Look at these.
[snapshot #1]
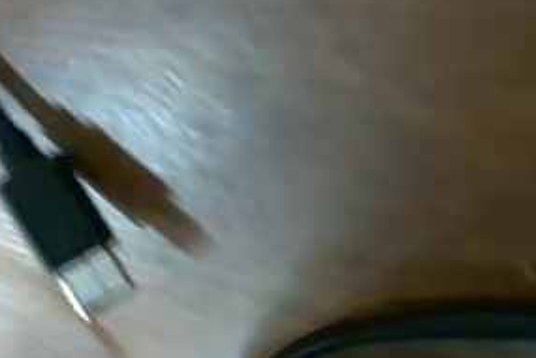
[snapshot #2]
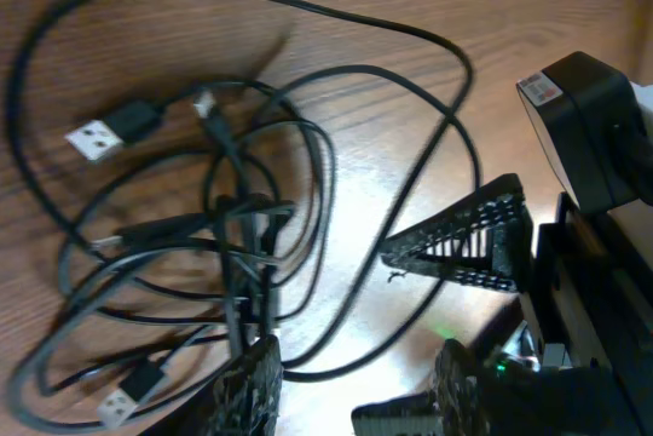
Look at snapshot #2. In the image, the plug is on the left.
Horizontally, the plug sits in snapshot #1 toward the left.
